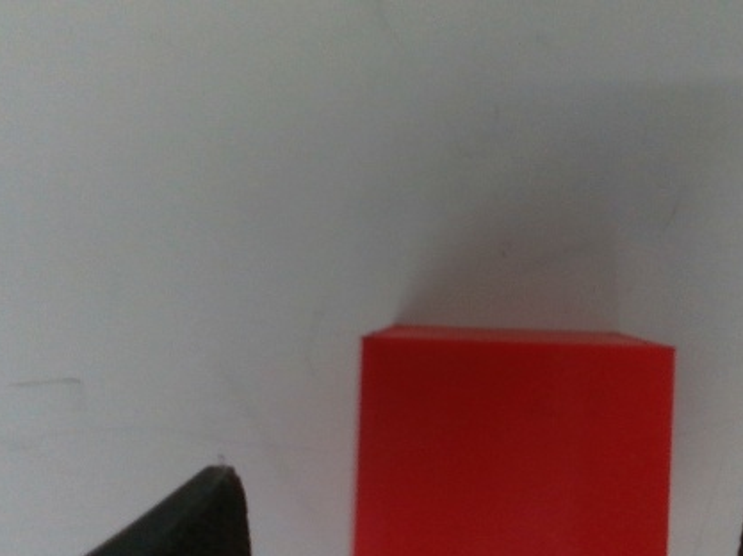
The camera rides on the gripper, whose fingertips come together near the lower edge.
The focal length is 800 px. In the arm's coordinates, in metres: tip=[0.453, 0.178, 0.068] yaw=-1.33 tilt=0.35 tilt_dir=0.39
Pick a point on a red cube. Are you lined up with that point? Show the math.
Red cube: pixel (515, 419)
Spot straight below the gripper: (492, 524)
Offset right in the image: about 0.003 m
Offset up in the image: about 0.016 m
Image right, in the arm's axes = (cos(yaw), sin(yaw)) = (cos(-1.33), sin(-1.33)) = (0.238, -0.971)
Image up, in the arm's axes = (-sin(yaw), cos(yaw)) = (0.971, 0.238)
Move = offset right * image right + offset up * image up = 0.003 * (0.238, -0.971) + 0.016 * (0.971, 0.238) = (0.016, 0.001) m
Goal = tip + move = (0.453, 0.178) + (0.016, 0.001) = (0.469, 0.179) m
Distance to move = sqrt(0.016^2 + 0.001^2) = 0.016 m
Lined up (within 0.02 m)? 0.016 < 0.02, so yes
